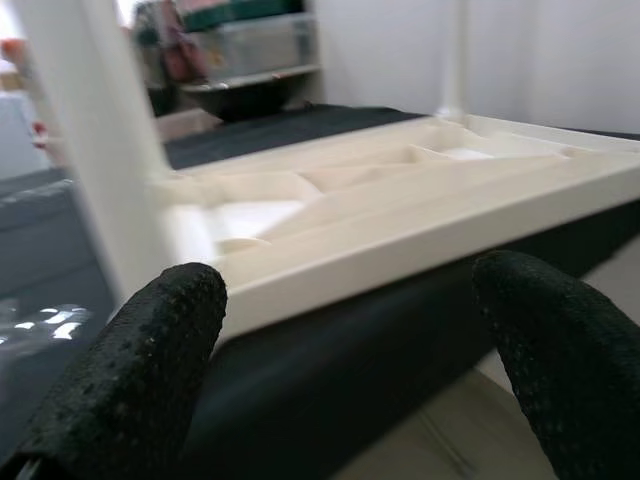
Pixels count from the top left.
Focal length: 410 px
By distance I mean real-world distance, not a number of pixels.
Judging from the image, how far is the spot at <78, 45> from the spot at <309, 52>?
roughly 104.0 cm

From the camera, how far is the spot at <155, 416>?
roughly 6.5 cm

From the camera, how far is the spot at <507, 285>?
roughly 8.7 cm

Distance of the spot at <78, 45> from the lens?
roughly 16.8 cm

200 cm — is the spot at <309, 52> closer than that to the camera? (yes/no)
yes

At what distance from the camera does the spot at <547, 448> appear?
roughly 7.4 cm

Say which is more distant from the camera: the spot at <312, 305> or the spot at <156, 464>.
the spot at <312, 305>

